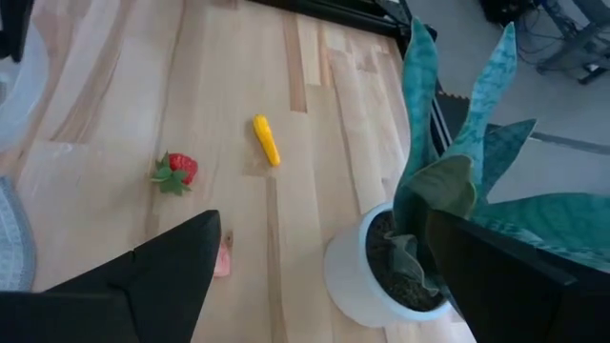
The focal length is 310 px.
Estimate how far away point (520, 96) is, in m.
2.405
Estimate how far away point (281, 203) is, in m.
0.319
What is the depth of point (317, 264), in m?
0.300
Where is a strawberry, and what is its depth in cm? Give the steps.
Position in the image: (176, 167)
Edges: (169, 192), (180, 153)
Apparent size = sqrt((180 - 169)^2 + (192 - 153)^2) = 41 px
Real size: about 3.6 cm
Depth = focal length * real size / apparent size = 310 * 3.6 / 41 = 27.2 cm
